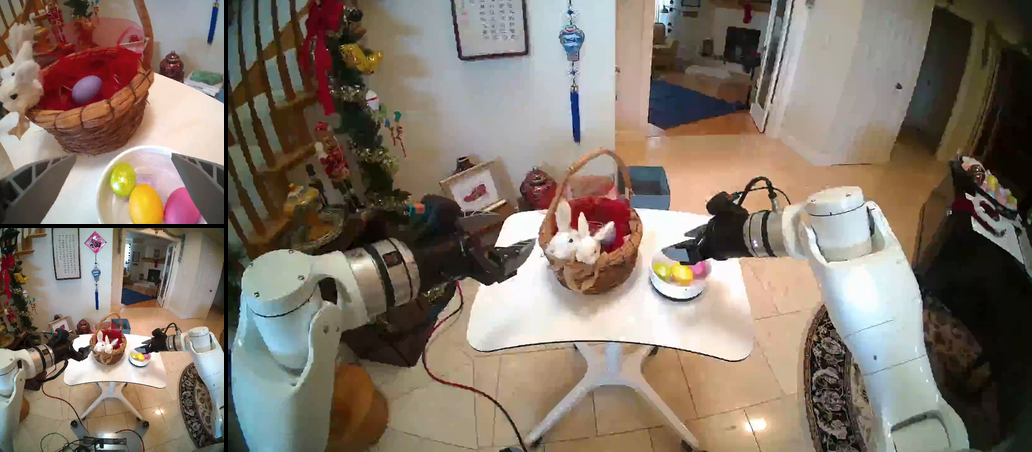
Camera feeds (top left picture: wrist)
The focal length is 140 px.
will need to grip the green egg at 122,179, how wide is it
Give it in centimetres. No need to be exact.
3
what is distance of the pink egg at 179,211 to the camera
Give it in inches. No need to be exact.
6
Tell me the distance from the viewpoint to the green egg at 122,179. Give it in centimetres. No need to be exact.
18
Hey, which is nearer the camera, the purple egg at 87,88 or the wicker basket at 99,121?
wicker basket
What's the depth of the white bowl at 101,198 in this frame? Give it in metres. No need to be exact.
0.17
